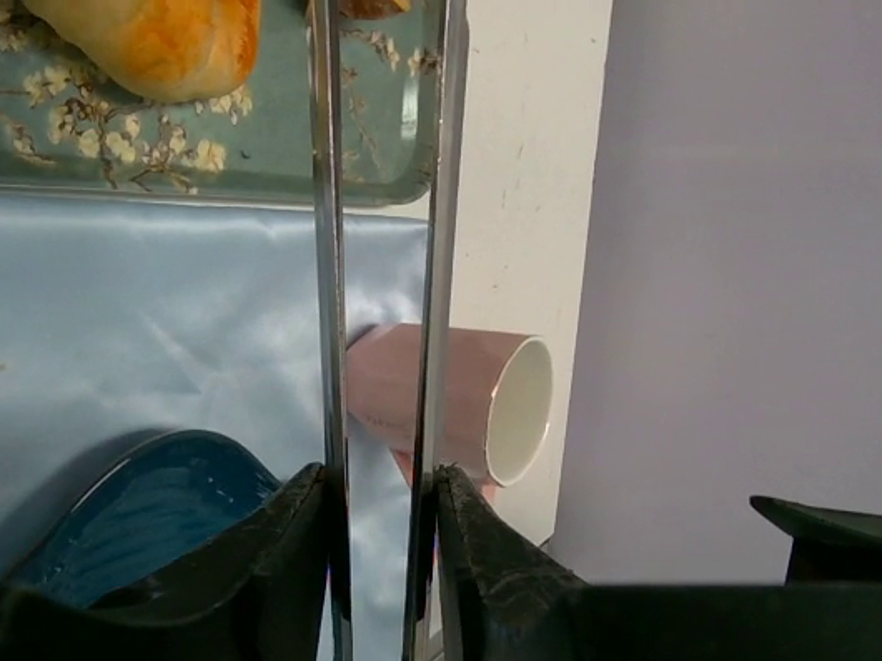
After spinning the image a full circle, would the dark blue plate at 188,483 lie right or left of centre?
left
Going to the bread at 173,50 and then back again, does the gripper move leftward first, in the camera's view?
yes
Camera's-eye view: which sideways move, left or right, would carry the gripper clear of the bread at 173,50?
right
